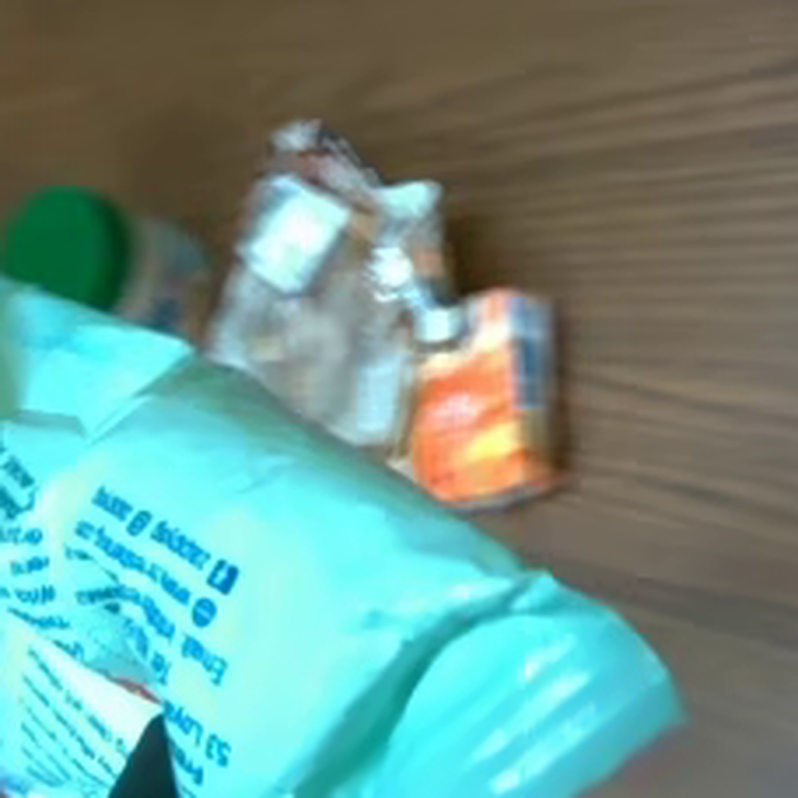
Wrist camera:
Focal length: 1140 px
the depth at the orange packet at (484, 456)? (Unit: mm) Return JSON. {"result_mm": 402}
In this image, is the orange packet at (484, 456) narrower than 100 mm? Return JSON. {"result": true}
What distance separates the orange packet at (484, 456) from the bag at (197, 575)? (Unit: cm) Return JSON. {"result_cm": 33.1}
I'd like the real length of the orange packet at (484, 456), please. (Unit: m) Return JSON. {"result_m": 0.076}
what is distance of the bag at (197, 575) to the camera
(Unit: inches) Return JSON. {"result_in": 3.1}
